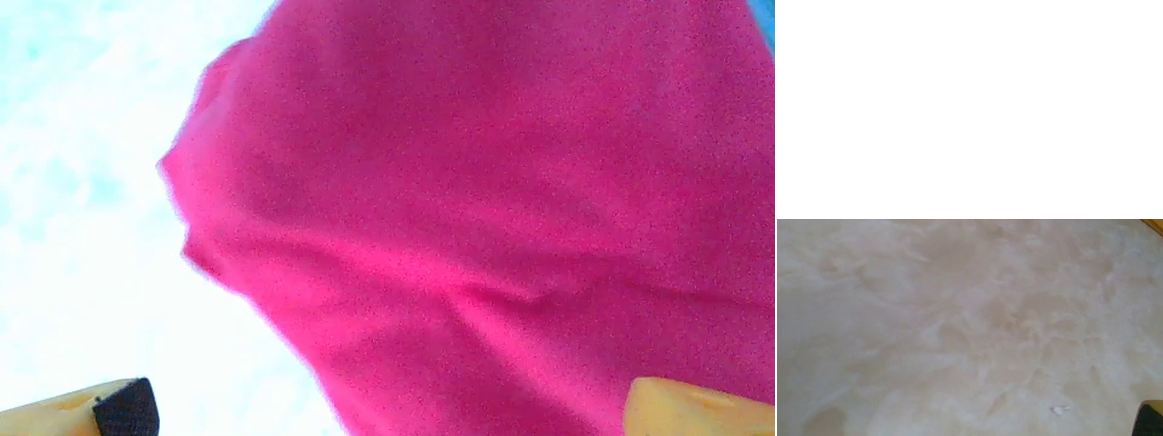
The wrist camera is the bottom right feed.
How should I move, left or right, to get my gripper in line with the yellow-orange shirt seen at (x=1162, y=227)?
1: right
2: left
1: right
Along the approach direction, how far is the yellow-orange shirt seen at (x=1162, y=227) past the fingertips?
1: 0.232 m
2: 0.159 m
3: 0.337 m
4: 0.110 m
3: 0.337 m
